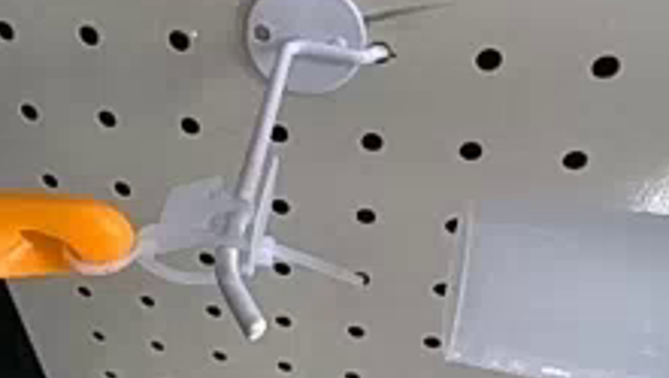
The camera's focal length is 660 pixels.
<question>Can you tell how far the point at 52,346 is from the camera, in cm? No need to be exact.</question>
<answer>30 cm</answer>
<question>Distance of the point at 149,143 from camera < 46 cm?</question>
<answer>Yes</answer>
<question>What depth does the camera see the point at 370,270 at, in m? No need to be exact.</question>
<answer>0.24 m</answer>
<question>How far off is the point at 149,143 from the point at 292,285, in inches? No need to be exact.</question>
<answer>3 in</answer>
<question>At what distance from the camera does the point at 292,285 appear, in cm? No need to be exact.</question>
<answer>25 cm</answer>
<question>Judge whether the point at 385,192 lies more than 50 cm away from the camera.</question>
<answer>No</answer>
